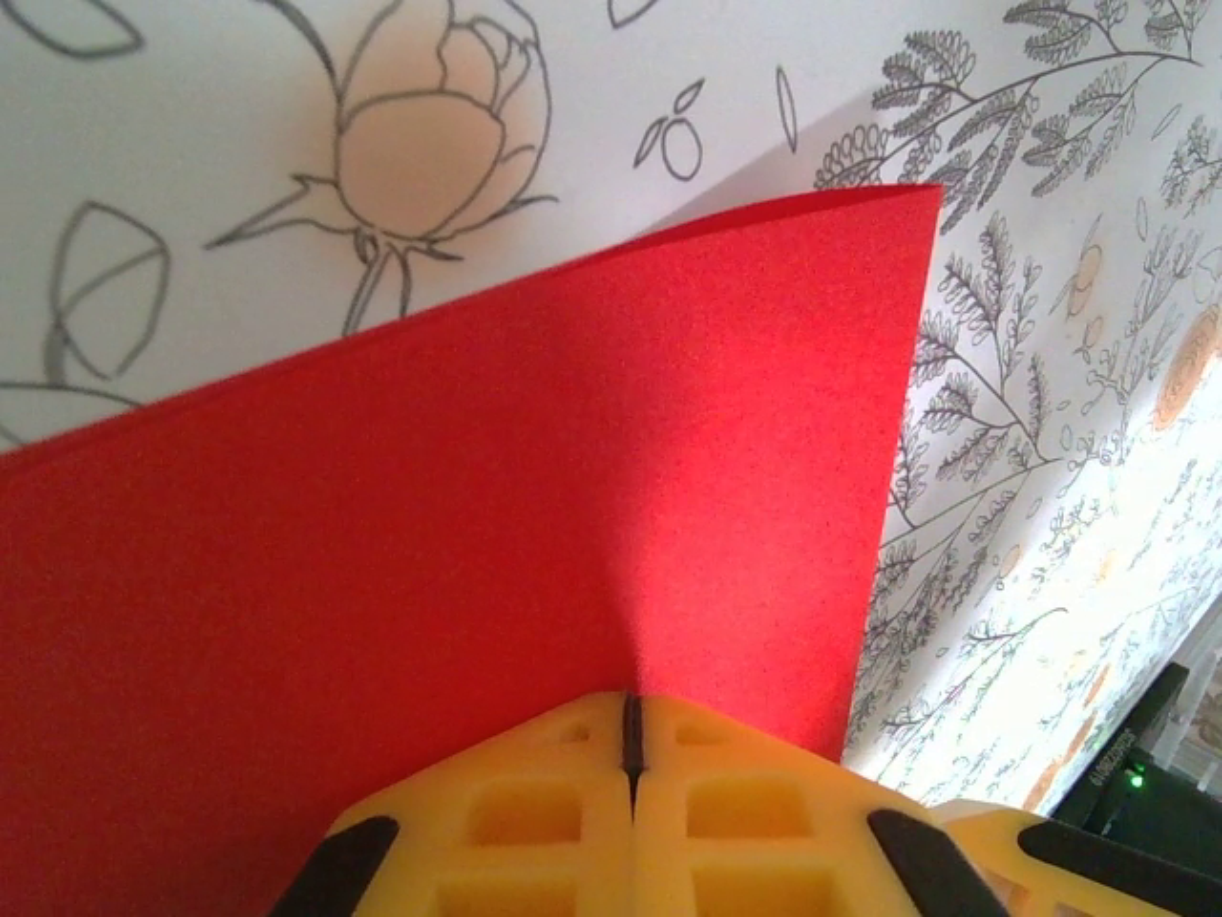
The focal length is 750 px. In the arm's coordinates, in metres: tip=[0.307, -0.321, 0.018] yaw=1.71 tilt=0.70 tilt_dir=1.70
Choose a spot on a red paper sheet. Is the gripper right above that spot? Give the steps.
Red paper sheet: at (308, 574)
Spot straight below the gripper: (621, 723)
Error right in the image ~ -0.033 m
Error up in the image ~ 0.039 m
Image right, in the arm's axes = (cos(yaw), sin(yaw)) = (cos(1.71), sin(1.71)) = (-0.139, 0.990)
Image up, in the arm's axes = (-sin(yaw), cos(yaw)) = (-0.990, -0.139)
Move = error right * image right + error up * image up = -0.033 * (-0.139, 0.990) + 0.039 * (-0.990, -0.139) = (-0.034, -0.038) m
Goal = tip + move = (0.307, -0.321) + (-0.034, -0.038) = (0.273, -0.359) m
Distance to move = sqrt((-0.034)**2 + (-0.038)**2) = 0.051 m
Lined up (within 0.02 m)? 0.051 >= 0.02, so no
